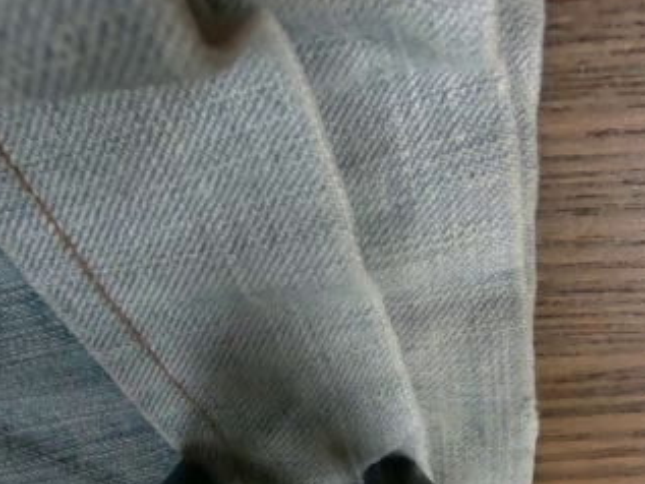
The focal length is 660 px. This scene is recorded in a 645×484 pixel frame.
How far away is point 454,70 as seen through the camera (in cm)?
6.1

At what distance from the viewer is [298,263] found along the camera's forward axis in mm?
70

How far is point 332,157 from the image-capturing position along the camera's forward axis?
2.58 inches

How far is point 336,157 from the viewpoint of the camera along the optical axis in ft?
0.217

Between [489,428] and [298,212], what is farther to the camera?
[489,428]

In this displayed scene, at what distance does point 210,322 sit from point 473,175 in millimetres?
33

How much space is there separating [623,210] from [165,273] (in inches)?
2.01

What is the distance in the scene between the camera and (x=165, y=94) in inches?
2.38

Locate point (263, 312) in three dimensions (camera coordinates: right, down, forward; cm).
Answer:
(-0.7, 0.8, 7.4)

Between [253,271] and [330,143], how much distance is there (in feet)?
0.053

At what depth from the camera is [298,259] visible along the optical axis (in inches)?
2.75

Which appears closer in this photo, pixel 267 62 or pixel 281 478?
pixel 267 62

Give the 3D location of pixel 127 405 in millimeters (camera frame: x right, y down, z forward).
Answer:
(-25, 21, 84)

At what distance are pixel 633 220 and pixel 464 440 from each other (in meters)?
0.036

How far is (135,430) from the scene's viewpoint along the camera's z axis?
86 millimetres

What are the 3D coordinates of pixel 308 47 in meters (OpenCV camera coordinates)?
(-0.001, -0.018, 0.060)

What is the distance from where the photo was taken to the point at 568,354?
0.282ft

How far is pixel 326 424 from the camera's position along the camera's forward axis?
83 mm

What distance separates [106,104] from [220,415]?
41 mm

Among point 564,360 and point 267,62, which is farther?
point 564,360
